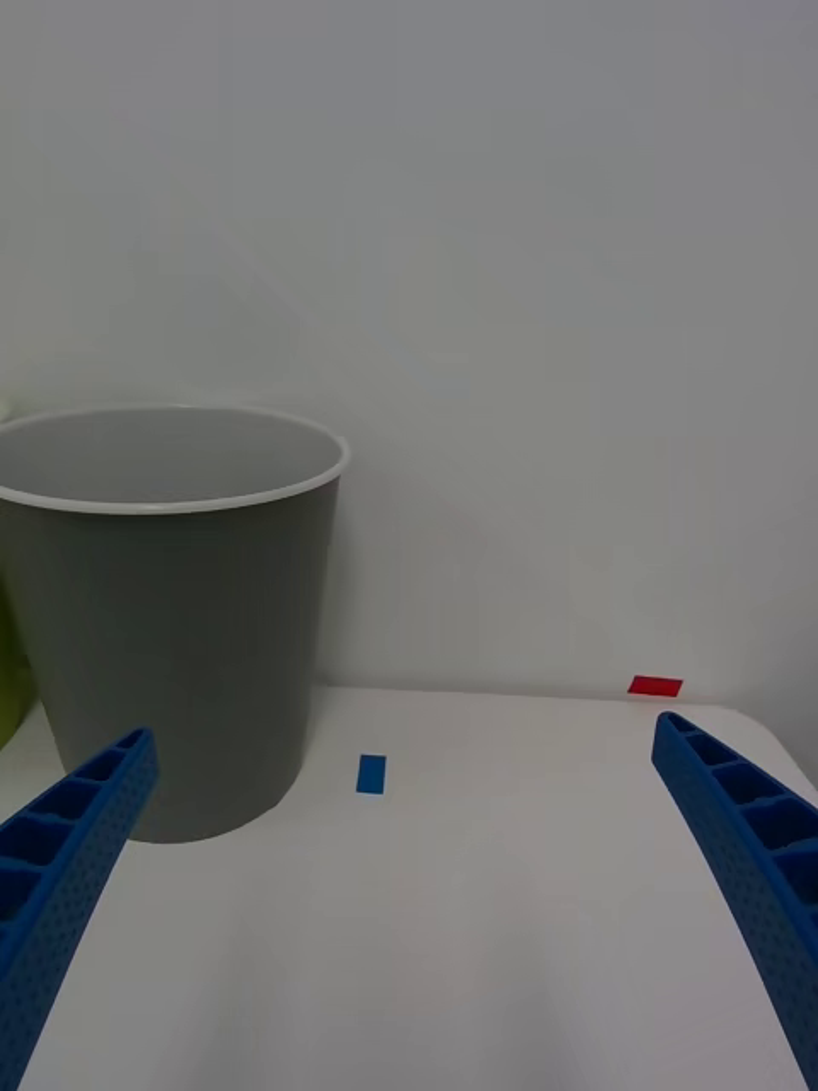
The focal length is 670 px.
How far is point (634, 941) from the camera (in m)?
0.369
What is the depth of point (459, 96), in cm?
39.5
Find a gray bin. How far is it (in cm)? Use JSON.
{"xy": [169, 633], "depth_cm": 33.1}
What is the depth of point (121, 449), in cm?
45.3
